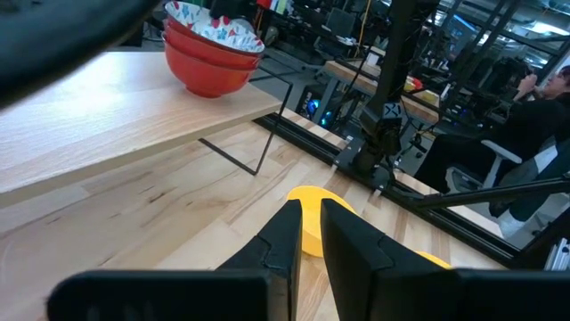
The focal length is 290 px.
Determine the displacement, expressed in the gripper frame, that brings the fingertips to the top bowl at <220, 30>.
a. left 9.8 cm / down 9.0 cm / forward 31.5 cm
b. right 9.8 cm / down 9.0 cm / forward 31.5 cm
c. left 9.8 cm / up 9.0 cm / forward 31.5 cm
d. right 9.8 cm / up 9.0 cm / forward 31.5 cm
Answer: c.
